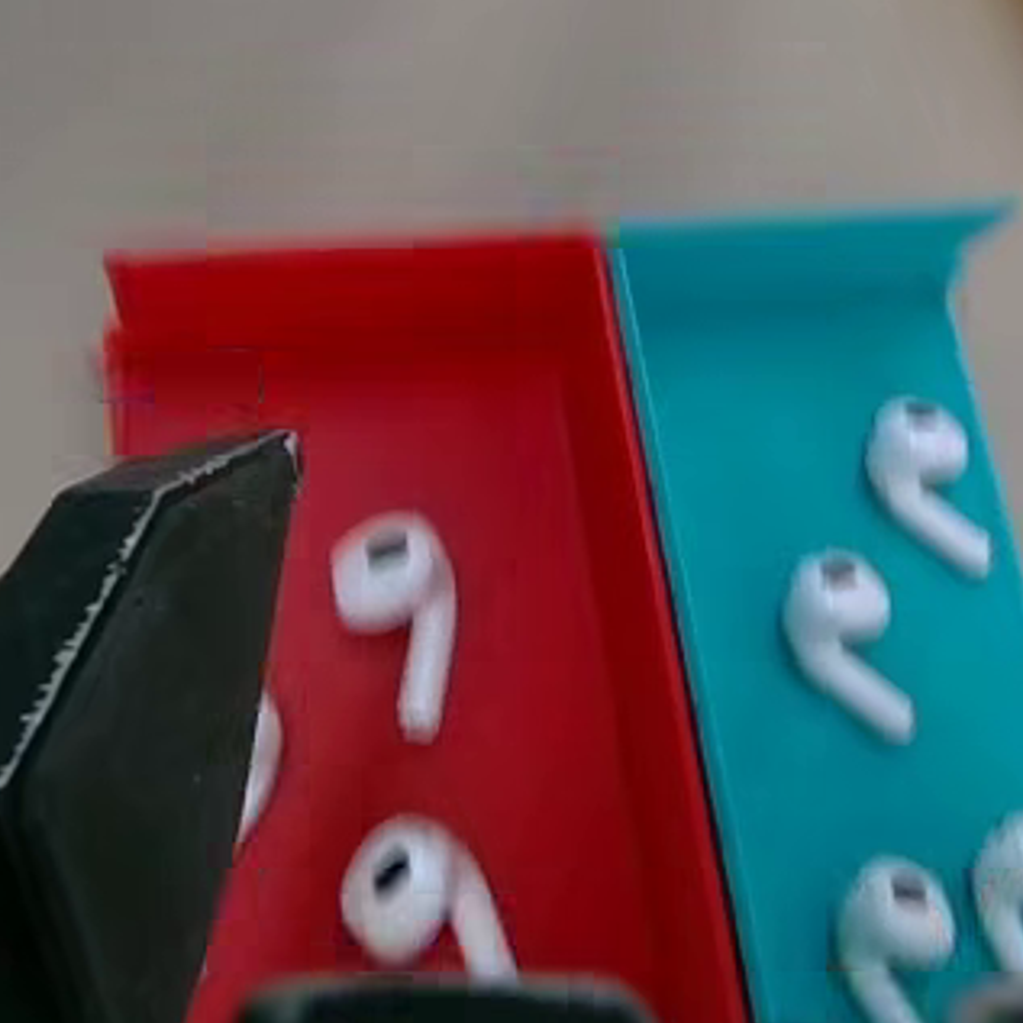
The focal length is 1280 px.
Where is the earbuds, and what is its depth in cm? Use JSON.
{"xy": [872, 598], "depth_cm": 20.9}
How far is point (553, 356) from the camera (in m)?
0.214
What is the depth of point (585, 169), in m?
0.235
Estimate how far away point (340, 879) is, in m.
0.180
